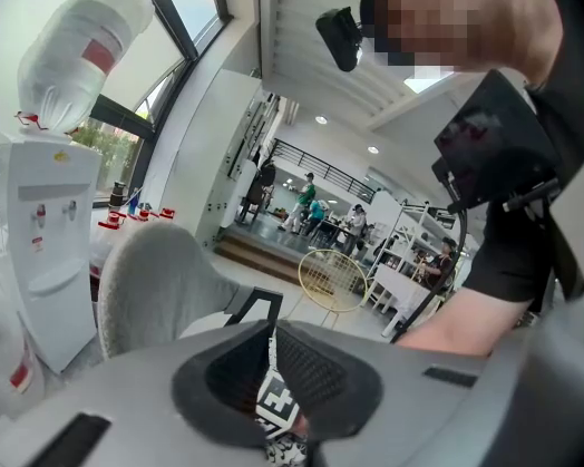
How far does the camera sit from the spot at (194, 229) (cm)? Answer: 129.4 cm.
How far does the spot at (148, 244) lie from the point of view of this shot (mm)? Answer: 170 mm.
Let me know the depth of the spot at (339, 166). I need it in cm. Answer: 432.5 cm.
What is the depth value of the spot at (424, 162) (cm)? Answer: 268.7 cm.
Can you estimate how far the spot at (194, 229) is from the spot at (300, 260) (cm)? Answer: 172.7 cm.
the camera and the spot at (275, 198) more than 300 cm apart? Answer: Yes.
